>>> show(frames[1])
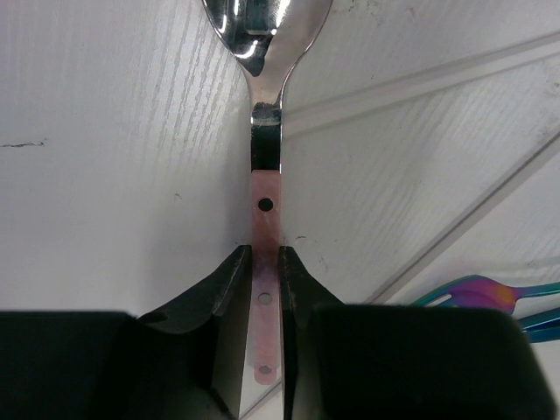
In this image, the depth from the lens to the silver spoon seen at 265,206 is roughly 5.3 inches.
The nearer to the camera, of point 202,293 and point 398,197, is point 202,293.
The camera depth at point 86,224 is 5.7 inches.
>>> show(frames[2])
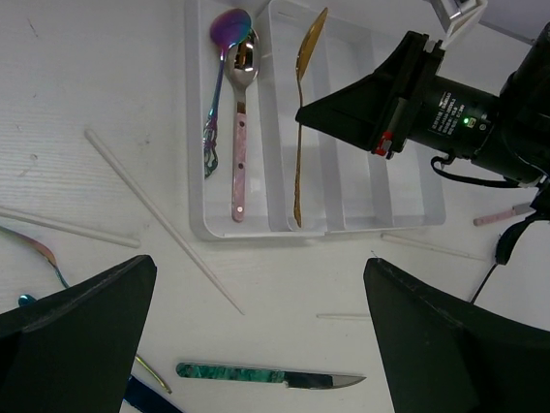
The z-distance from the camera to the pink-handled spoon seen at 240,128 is 15.9 inches.
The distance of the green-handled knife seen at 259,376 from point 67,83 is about 13.1 inches.
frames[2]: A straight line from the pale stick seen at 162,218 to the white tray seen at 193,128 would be 3.7 inches long.
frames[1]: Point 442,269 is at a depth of 6.0 inches.
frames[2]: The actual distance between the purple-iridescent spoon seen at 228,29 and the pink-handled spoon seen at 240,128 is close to 4.0 inches.
